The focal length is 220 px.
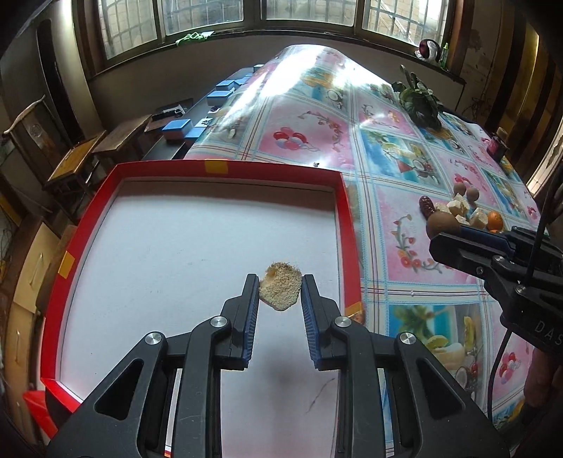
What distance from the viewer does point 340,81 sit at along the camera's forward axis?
14.10 inches

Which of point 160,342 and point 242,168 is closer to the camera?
point 160,342

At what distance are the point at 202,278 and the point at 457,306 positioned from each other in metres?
0.243

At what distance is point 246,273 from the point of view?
0.168 m

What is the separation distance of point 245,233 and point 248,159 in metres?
0.108

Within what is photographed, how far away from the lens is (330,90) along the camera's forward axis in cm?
33.6

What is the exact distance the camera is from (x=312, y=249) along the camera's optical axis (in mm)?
184

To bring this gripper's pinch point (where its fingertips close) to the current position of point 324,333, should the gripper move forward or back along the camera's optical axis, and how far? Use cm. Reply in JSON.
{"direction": "back", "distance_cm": 5.5}

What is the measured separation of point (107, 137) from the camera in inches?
35.67

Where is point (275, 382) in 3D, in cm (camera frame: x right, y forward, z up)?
(-0.2, 12.3, -10.5)

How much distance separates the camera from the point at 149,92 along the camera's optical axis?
1.080 metres

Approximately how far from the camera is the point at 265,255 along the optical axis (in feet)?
0.584

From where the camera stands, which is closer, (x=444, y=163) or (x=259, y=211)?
(x=259, y=211)

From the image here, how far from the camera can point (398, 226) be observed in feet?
0.682

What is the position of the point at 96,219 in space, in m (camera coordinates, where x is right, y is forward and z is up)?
(-0.202, 0.177, 0.012)

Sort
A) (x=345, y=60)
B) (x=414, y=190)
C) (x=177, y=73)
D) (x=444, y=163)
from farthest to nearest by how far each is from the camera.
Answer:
1. (x=177, y=73)
2. (x=345, y=60)
3. (x=444, y=163)
4. (x=414, y=190)

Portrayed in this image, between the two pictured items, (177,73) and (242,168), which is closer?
(242,168)

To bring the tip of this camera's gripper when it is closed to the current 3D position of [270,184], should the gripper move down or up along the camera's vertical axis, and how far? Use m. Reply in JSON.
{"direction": "up", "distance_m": 0.082}

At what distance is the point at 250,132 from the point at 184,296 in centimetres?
21.4

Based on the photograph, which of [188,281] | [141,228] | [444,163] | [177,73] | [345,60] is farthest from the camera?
[177,73]

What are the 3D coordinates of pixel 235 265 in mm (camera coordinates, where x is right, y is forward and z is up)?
(-35, 171, -29)

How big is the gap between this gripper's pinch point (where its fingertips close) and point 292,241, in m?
0.063

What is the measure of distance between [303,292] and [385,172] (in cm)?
22.5

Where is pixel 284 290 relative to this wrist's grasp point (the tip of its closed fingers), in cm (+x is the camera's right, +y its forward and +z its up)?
(0.3, -1.5, 0.2)

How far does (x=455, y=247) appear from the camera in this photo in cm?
9.7

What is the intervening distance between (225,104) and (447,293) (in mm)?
387

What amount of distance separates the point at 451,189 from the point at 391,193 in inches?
4.98
